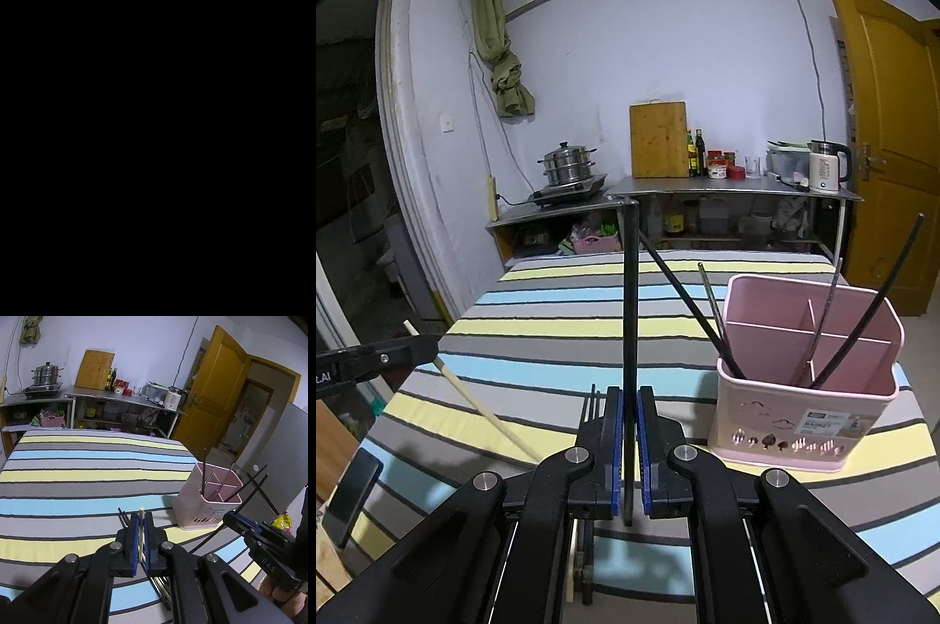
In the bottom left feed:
[request] How far back from the lens is the wooden chopstick at pixel (141, 517)?
[reply] 11.1 centimetres
[request] Estimate the camera's range to the spot at pixel (119, 505).
[reply] 32.7 centimetres
[request] What's the depth to the spot at pixel (258, 427)?
[reply] 228.0 centimetres
[request] Camera-wise, the spot at pixel (255, 552) or the spot at pixel (90, 362), which is closer?
[reply] the spot at pixel (255, 552)
